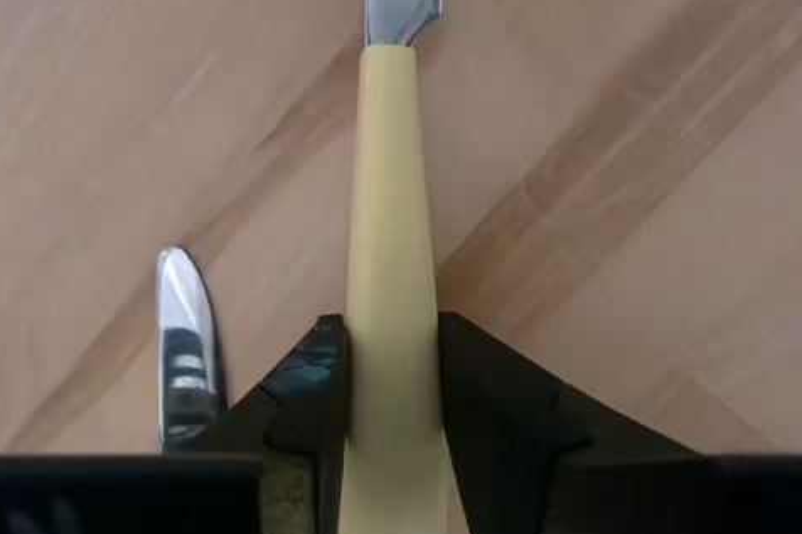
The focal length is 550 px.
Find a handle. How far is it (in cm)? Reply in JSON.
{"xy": [395, 450], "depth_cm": 9.8}
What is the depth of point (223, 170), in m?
0.12
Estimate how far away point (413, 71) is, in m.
0.11
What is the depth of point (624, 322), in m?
0.11
